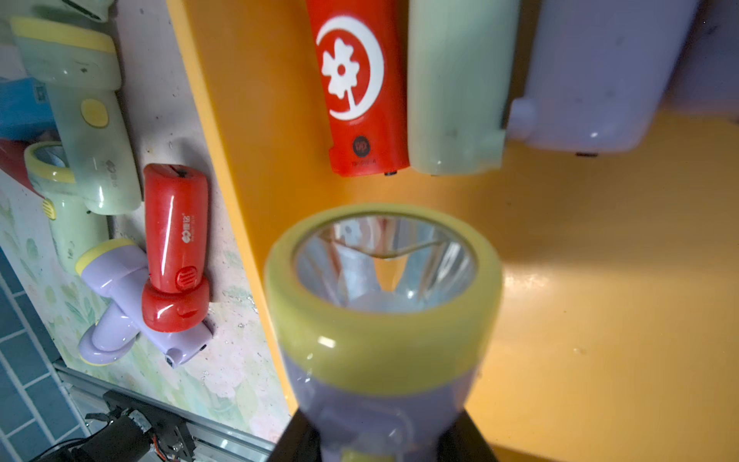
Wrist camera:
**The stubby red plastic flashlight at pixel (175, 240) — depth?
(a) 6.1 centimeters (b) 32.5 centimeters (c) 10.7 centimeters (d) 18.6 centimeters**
d

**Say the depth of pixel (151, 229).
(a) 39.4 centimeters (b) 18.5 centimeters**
b

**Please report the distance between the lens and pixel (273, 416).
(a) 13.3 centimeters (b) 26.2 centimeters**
b

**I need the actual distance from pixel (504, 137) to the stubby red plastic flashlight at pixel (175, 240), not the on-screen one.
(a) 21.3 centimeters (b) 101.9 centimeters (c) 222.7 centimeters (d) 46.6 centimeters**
a

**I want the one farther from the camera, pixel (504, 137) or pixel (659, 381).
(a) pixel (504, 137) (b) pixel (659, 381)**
b

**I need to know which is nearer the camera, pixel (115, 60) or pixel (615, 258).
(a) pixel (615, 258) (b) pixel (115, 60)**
a

